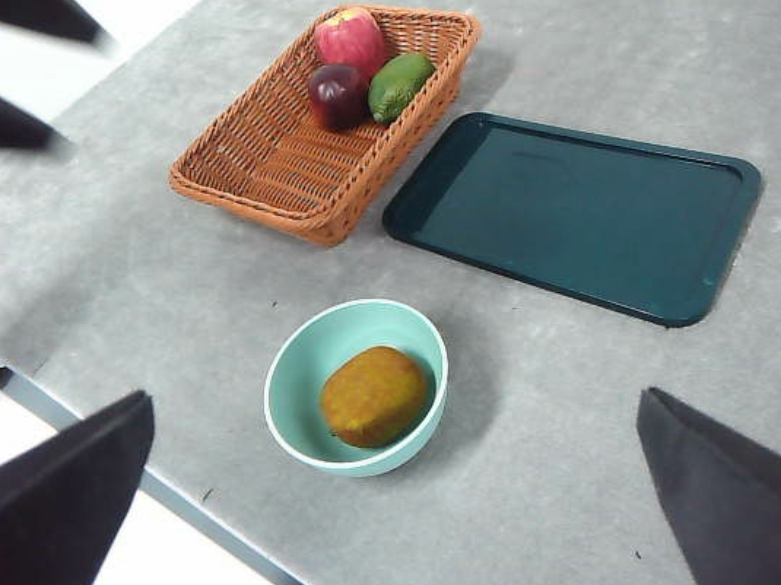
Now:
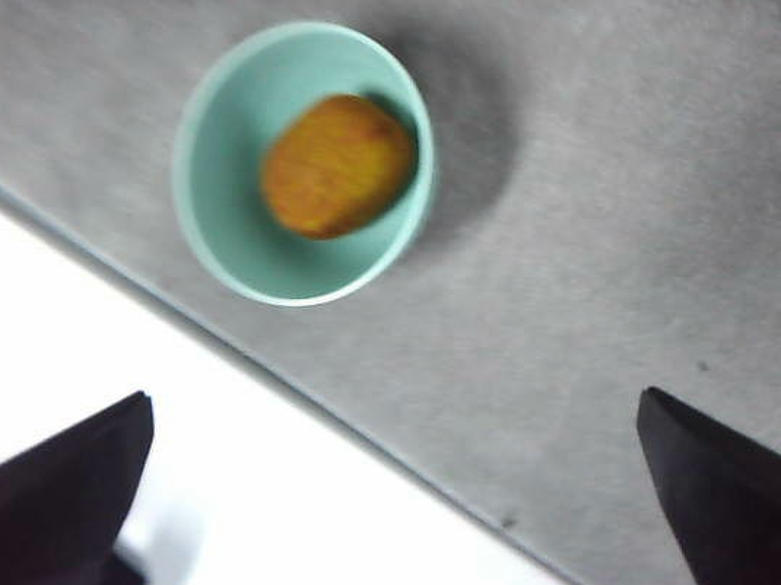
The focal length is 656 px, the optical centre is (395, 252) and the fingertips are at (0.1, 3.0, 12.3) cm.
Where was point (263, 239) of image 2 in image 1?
[309, 442]
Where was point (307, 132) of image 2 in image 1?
[360, 362]
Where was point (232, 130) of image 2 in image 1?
[299, 369]
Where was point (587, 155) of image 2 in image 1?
[545, 407]
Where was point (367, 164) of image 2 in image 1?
[401, 385]
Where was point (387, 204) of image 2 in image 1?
[407, 424]
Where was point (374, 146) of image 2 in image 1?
[407, 375]
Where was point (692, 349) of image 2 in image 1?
[629, 543]
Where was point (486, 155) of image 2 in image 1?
[476, 404]
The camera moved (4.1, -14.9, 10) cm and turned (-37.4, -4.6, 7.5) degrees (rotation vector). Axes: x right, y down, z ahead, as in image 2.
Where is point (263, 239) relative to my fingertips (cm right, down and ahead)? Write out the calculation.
In image 1: (309, 442)
Lens distortion: small
With the camera's turn undone = (309, 442) rotated by (37.4, 4.6, -7.5) degrees = (359, 5)
Shift in y = 5 - 239 = -234 px
Pixels from centre = 5 - 252 = -247 px
Depth = (focal length * move down - pixels from centre * move ahead) / shift = (656 * (-14.9) - (-247) * 10) / (-234) = (-9774.4 - (-2470)) / (-234) = -7304.4 / (-234) = 31.2 cm
Right of the camera = (x - centre x) * depth / focal length = (263 - 395) * 31.2 / 656 = -6.3 cm
Down from the camera = (y - centre y) * depth / focal length = (239 - 252) * 31.2 / 656 = -0.6 cm
Offset = (right, down, depth) - fingertips = (-6.3, -0.6, 31.2) - (0.1, 3.0, 12.3) = (-6.4, -3.6, 18.9) cm
Would closing now pinch that exact spot? no
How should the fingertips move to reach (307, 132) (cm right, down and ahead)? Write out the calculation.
In image 1: (360, 362)
Lens distortion: small
With the camera's turn undone = (360, 362) rotated by (37.4, 4.6, -7.5) degrees = (399, -93)
Shift in y = -93 - 132 = -225 px
Pixels from centre = -93 - 252 = -345 px
Depth = (focal length * move down - pixels from centre * move ahead) / shift = (656 * (-14.9) - (-345) * 10) / (-225) = (-9774.4 - (-3450)) / (-225) = -6324.4 / (-225) = 28.1 cm
Right of the camera = (x - centre x) * depth / focal length = (307 - 395) * 28.1 / 656 = -3.8 cm
Down from the camera = (y - centre y) * depth / focal length = (132 - 252) * 28.1 / 656 = -5.1 cm
Offset = (right, down, depth) - fingertips = (-3.8, -5.1, 28.1) - (0.1, 3.0, 12.3) = (-3.9, -8.1, 15.8) cm
Would closing now pinch that exact spot? no
